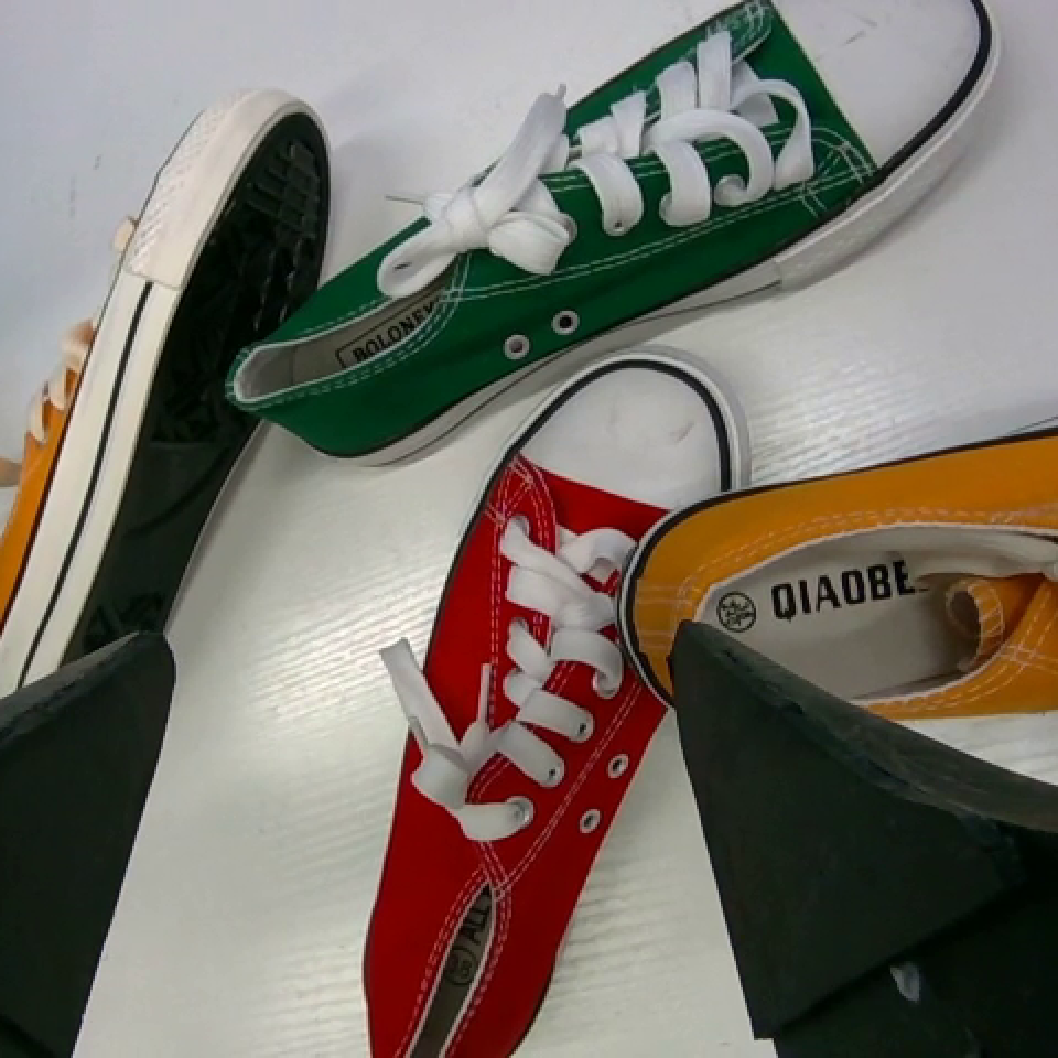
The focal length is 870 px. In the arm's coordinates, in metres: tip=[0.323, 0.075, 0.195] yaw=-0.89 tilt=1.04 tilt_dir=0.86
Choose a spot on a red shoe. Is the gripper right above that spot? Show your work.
Red shoe: at (523, 752)
Spot straight below the gripper: (545, 650)
Error right in the picture ≈ -0.005 m
Error up in the picture ≈ -0.028 m
Picture right, in the arm's axes = (cos(yaw), sin(yaw)) = (cos(-0.89), sin(-0.89)) = (0.629, -0.777)
Picture up, in the arm's axes = (-sin(yaw), cos(yaw)) = (0.777, 0.629)
Move = error right × picture right + error up × picture up = -0.005 × (0.629, -0.777) + (-0.028) × (0.777, 0.629) = (-0.025, -0.014) m
Goal = tip + move = (0.323, 0.075) + (-0.025, -0.014) = (0.298, 0.061) m
Length of the move = √((-0.025)² + (-0.014)²) = 0.029 m
Lined up (within 0.02 m)? 0.029 ≥ 0.02, so no
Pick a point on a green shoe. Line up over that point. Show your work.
Green shoe: at (622, 221)
Spot straight below the gripper: (545, 650)
Error right in the picture ≈ 0.029 m
Error up in the picture ≈ 0.121 m
Picture right, in the arm's axes = (cos(yaw), sin(yaw)) = (cos(-0.89), sin(-0.89)) = (0.629, -0.777)
Picture up, in the arm's axes = (-sin(yaw), cos(yaw)) = (0.777, 0.629)
Move = error right × picture right + error up × picture up = 0.029 × (0.629, -0.777) + 0.121 × (0.777, 0.629) = (0.112, 0.054) m
Goal = tip + move = (0.323, 0.075) + (0.112, 0.054) = (0.435, 0.129) m
Length of the move = √(0.112² + 0.054²) = 0.124 m
Lined up already (within 0.02 m)? 0.124 ≥ 0.02, so no
